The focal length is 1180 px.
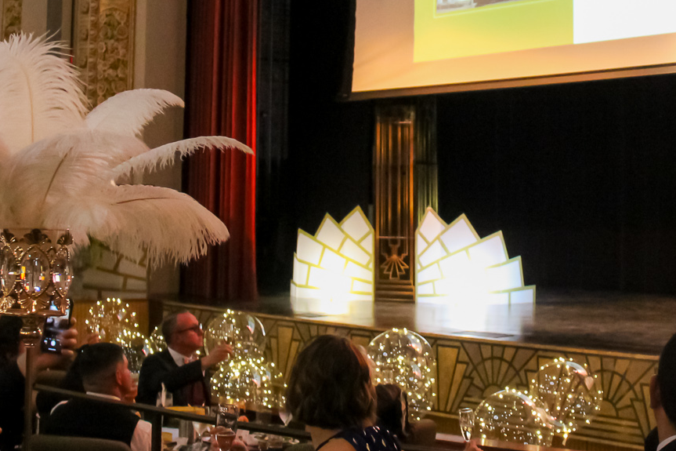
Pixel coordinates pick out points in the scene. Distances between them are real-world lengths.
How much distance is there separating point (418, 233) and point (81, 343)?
8.79ft

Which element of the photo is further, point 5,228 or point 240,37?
point 240,37

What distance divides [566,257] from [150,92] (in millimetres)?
8415

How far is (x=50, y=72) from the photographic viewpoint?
2.66 metres

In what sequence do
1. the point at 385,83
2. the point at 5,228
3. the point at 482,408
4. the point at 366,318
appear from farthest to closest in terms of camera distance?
1. the point at 385,83
2. the point at 366,318
3. the point at 482,408
4. the point at 5,228

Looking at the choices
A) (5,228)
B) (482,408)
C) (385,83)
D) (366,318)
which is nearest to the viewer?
(5,228)

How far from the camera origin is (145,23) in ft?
31.2

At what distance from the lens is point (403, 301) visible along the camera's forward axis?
933 cm

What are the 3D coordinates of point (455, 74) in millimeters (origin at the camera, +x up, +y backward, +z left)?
(1089, -8462, -852)

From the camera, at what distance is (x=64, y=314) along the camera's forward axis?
2616 millimetres

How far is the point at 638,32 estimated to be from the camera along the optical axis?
23.3 ft

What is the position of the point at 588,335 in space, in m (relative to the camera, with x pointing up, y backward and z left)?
(-0.61, -6.53, -1.39)

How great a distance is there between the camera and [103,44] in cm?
957

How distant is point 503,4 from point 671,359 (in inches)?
247

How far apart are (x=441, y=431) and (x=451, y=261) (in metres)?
2.13

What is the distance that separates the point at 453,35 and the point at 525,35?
0.79 m

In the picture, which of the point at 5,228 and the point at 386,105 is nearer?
the point at 5,228

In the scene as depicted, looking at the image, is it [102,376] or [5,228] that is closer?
[5,228]

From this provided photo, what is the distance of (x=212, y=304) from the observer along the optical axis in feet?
29.2

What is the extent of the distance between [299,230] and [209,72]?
1497 millimetres

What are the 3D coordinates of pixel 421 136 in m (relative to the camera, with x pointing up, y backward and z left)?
(0.74, -9.70, -0.69)

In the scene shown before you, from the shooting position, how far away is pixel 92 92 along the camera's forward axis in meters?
9.61

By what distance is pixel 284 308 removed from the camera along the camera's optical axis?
8550 millimetres
